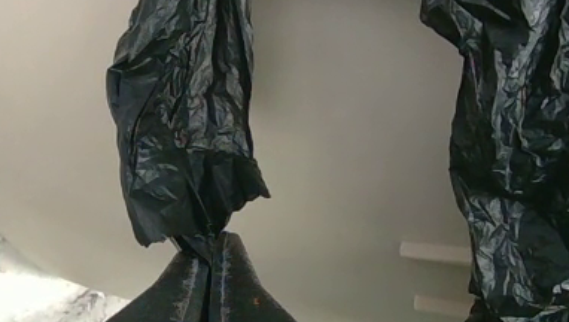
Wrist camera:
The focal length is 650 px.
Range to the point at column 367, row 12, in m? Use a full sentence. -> The camera sees the point at column 367, row 12 at a depth of 0.140 m.
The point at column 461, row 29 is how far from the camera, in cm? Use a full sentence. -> Relative to the camera, the point at column 461, row 29 sits at a depth of 12.2 cm.
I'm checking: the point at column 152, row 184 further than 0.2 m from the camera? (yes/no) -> No.
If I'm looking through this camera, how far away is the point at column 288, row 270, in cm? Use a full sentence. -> The depth of the point at column 288, row 270 is 17.0 cm.
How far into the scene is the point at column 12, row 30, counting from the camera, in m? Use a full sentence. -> The depth of the point at column 12, row 30 is 0.222 m.
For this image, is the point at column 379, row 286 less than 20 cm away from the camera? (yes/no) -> Yes.
